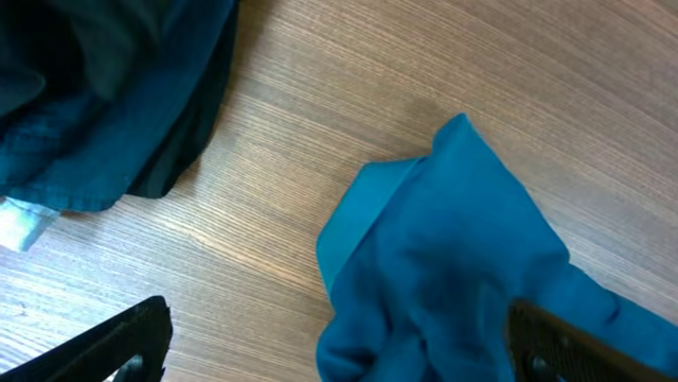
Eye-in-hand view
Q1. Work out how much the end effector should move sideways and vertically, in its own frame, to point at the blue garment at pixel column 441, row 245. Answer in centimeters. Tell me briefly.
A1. Go 8.9 centimeters to the right and 10.3 centimeters down.

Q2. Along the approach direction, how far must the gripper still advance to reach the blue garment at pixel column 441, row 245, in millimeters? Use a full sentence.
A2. In the pointing direction, the distance still to close between the jaws and the blue garment at pixel column 441, row 245 is 180 millimeters.

